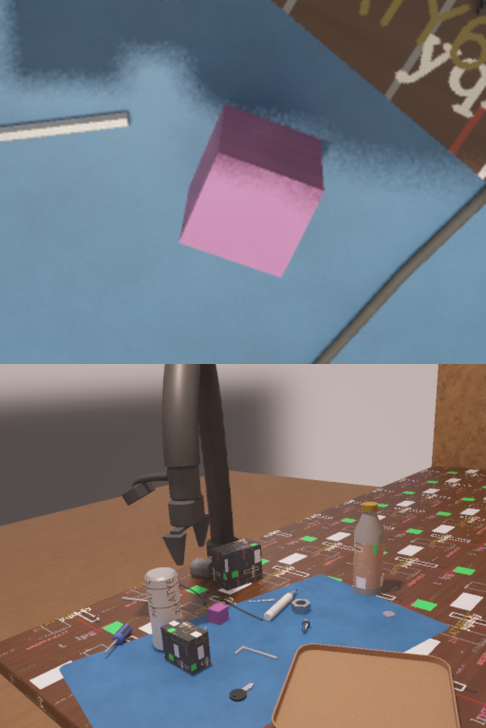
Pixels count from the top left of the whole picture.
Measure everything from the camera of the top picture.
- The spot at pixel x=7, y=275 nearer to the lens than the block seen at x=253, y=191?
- no
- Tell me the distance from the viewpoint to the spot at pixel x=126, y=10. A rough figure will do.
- It's 24 centimeters away.
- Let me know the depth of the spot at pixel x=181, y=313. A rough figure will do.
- The camera is 29 centimeters from the spot at pixel x=181, y=313.
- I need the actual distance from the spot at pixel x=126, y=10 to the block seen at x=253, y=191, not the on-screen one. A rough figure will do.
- About 6 centimeters.
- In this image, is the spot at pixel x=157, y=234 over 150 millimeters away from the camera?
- yes
